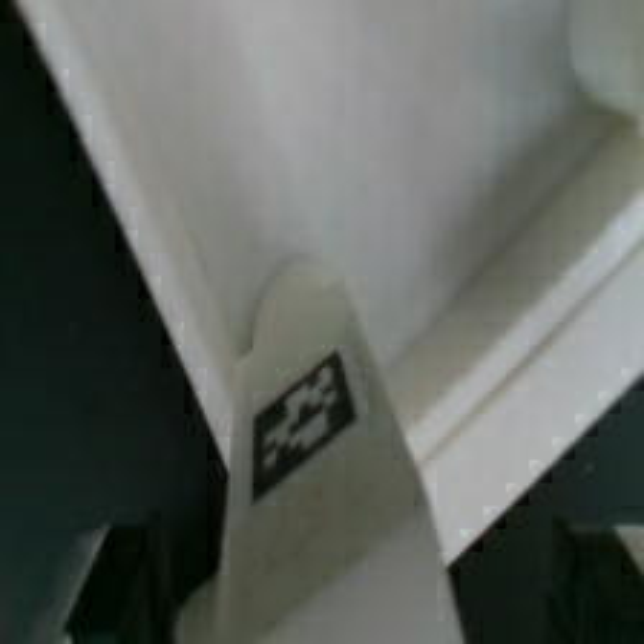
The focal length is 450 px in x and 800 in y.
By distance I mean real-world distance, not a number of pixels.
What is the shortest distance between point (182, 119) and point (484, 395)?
0.312ft

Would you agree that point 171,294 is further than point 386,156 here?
No

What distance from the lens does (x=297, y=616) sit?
66 mm

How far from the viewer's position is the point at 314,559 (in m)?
0.070

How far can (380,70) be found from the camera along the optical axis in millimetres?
134

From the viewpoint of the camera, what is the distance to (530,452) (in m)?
0.130

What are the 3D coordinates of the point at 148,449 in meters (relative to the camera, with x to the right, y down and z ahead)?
(-0.058, 0.024, 0.148)

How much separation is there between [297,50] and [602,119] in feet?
0.307

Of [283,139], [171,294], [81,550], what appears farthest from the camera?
[283,139]

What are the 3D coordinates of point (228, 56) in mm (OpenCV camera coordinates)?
(-27, -41, 127)

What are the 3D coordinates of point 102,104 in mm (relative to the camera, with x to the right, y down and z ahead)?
(-54, -29, 111)

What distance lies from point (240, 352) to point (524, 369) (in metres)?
0.084

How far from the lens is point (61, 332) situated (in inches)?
5.41

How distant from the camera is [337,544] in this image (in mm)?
69

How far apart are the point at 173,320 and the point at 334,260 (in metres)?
0.051

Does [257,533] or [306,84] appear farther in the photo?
[306,84]

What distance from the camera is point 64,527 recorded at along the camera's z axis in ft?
0.487

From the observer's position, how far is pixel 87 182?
5.16 inches

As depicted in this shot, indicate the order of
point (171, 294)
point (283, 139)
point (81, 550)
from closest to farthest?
1. point (81, 550)
2. point (171, 294)
3. point (283, 139)

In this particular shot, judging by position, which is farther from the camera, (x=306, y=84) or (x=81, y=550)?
(x=306, y=84)

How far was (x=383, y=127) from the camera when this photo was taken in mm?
137

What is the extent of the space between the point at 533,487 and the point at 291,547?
12.6cm

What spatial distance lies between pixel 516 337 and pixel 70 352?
13.0 cm
